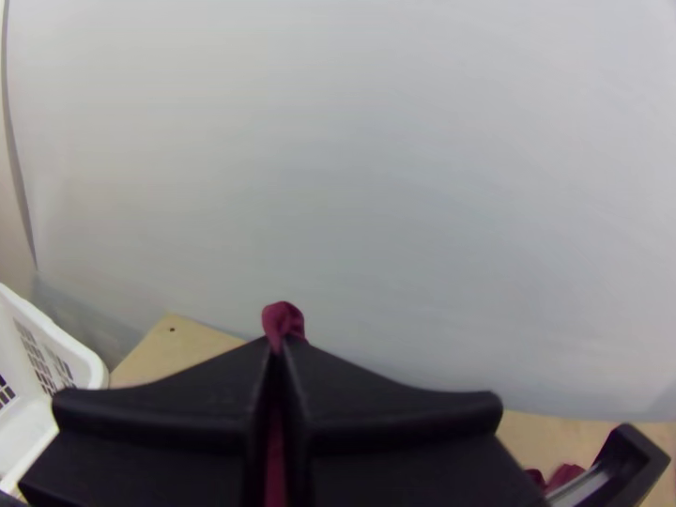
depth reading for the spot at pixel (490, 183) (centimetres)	26.3
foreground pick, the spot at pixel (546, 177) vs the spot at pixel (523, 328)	spot at pixel (546, 177)
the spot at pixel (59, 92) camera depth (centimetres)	26.4
